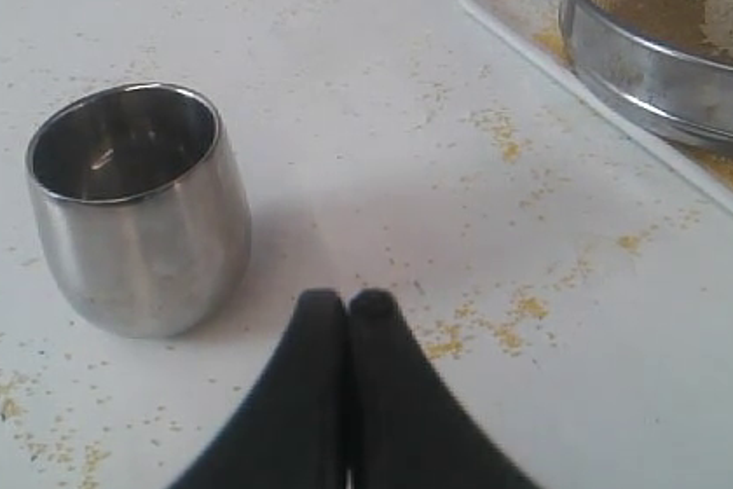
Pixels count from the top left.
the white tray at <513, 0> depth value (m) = 0.503
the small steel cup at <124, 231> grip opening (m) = 0.068
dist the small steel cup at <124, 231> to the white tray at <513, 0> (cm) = 30.9
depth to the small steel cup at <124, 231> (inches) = 10.5
